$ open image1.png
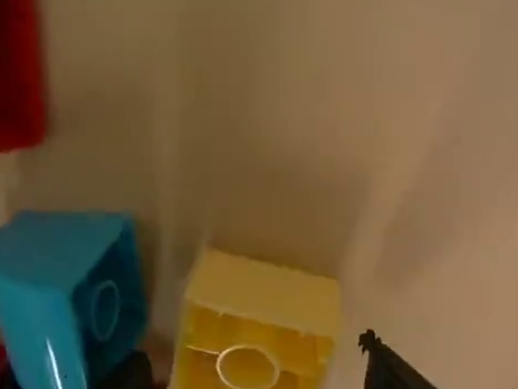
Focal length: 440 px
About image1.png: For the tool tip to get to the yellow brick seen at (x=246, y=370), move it 0.3 centimetres left, 0.1 centimetres up and 0.1 centimetres back.
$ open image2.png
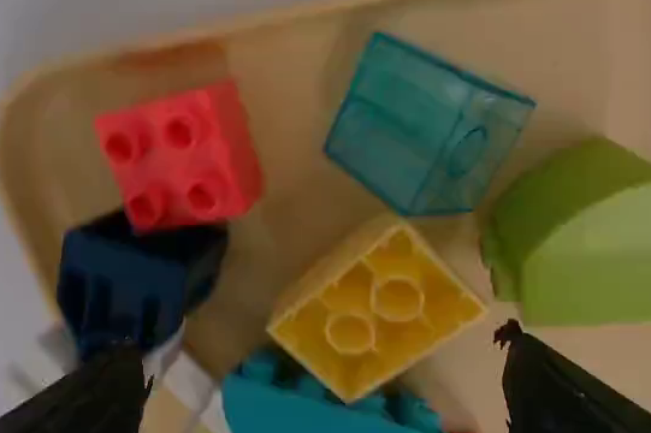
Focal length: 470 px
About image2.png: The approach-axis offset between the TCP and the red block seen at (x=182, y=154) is 4.1 centimetres.
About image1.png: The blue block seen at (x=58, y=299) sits 4.4 centimetres from the gripper's fingertips.
